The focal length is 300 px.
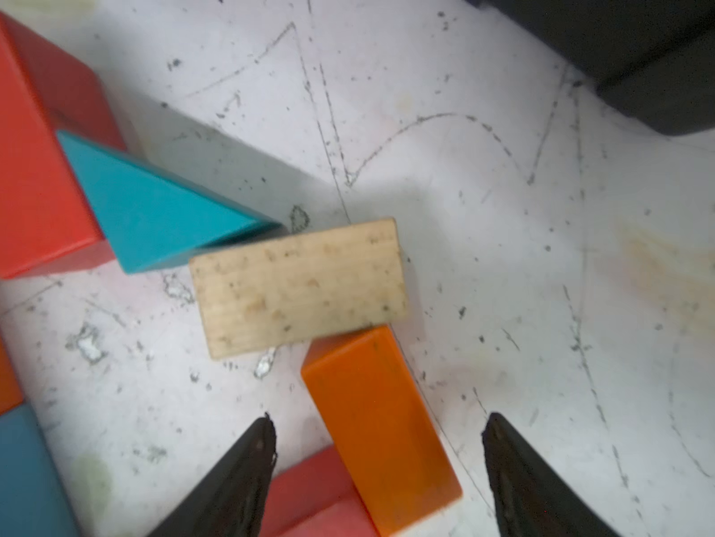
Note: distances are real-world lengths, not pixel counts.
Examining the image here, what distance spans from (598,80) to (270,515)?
18.9 centimetres

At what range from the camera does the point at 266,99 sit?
11.1cm

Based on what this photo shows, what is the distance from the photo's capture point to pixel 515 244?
118 mm

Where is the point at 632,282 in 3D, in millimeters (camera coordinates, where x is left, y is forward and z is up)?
(-117, 121, -5)

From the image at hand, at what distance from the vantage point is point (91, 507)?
12.4 centimetres

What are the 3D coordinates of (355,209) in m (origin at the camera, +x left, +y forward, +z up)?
(0.000, 0.116, 0.021)

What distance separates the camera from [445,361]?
0.122 m

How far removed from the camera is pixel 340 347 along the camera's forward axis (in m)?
0.091

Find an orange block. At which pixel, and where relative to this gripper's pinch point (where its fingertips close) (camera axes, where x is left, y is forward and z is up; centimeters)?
(358, 372), offset (0.6, -0.5, 2.0)

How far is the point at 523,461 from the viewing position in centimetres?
7.1

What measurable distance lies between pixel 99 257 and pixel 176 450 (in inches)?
2.91

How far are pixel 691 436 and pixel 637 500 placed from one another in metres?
0.037

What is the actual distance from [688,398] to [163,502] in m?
0.227

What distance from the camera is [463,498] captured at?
0.420 feet

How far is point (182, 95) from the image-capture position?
0.110 meters
